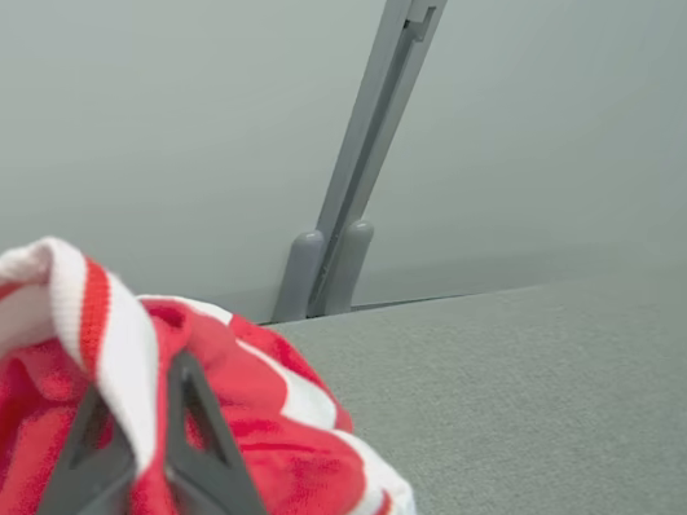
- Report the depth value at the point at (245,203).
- 27.0 in or so.
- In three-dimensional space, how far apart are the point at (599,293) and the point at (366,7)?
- I'd say 13.2 in.
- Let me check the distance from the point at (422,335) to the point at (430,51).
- Roughly 11.5 in in a straight line.
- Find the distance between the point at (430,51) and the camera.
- It's 26.2 in away.
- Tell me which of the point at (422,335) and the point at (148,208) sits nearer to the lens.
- The point at (422,335), it seems.
